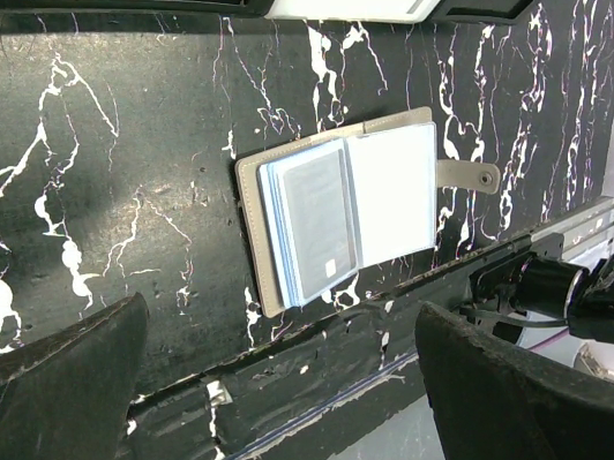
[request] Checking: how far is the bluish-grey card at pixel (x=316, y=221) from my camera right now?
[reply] 28.5 centimetres
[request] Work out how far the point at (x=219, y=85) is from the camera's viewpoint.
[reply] 24.2 centimetres
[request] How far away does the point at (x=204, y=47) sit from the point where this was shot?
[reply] 23.2 centimetres
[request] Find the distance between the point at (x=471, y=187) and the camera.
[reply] 34.3 centimetres
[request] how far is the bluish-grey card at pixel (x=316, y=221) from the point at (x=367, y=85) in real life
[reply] 10.3 centimetres
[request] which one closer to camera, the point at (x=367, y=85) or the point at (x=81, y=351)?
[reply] the point at (x=81, y=351)
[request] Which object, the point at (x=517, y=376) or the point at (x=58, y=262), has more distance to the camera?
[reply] the point at (x=58, y=262)
